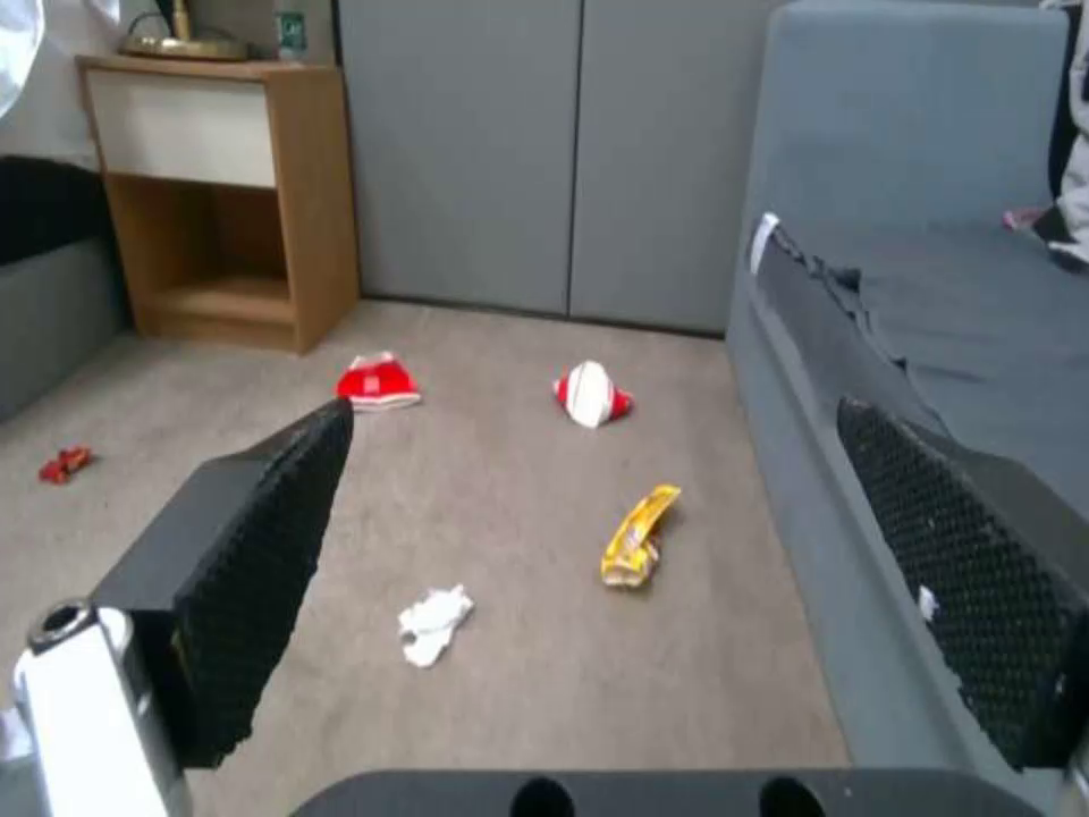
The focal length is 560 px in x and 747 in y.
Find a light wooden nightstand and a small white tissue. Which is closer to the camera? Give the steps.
Light wooden nightstand: pixel (225, 154), depth: about 105.2 cm
Small white tissue: pixel (429, 622), depth: about 65.8 cm
Comparison: 65.8 < 105.2
Closer to the camera: small white tissue
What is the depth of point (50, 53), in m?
0.960
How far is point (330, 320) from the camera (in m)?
1.307
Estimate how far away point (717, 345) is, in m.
1.373
